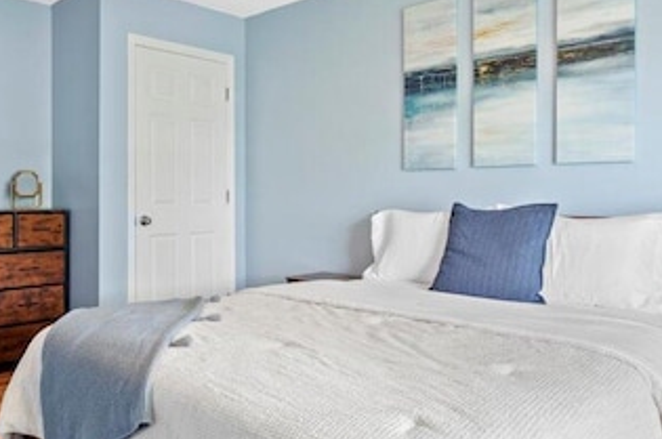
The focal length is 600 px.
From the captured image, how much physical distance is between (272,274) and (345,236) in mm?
769

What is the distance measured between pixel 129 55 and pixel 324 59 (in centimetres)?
132

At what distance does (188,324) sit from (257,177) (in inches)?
108

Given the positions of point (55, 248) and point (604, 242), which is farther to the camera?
point (55, 248)

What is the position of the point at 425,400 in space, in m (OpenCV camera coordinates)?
(0.18, 0.37, 1.29)

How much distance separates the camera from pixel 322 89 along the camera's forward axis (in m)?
4.08

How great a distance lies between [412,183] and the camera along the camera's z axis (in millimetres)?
3652

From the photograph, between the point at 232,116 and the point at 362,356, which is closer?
the point at 362,356

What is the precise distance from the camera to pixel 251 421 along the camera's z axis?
4.02ft

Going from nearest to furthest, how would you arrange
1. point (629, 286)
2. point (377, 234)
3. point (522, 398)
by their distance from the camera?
1. point (522, 398)
2. point (629, 286)
3. point (377, 234)

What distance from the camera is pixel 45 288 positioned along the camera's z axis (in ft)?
12.4

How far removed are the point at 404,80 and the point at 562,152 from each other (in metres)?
1.01

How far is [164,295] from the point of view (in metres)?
4.09

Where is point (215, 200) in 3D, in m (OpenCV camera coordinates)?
(-0.89, -0.15, 4.41)

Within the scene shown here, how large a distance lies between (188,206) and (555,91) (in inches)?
97.1

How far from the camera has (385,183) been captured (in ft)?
12.4

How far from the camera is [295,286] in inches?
111

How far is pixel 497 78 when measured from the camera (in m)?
3.27

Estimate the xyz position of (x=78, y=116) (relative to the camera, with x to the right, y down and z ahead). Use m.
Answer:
(-1.73, -0.71, 3.85)

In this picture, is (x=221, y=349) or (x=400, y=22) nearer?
(x=221, y=349)

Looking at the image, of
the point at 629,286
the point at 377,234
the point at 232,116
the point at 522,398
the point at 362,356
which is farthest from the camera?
the point at 232,116

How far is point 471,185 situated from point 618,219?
32.5 inches

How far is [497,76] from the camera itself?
3269mm
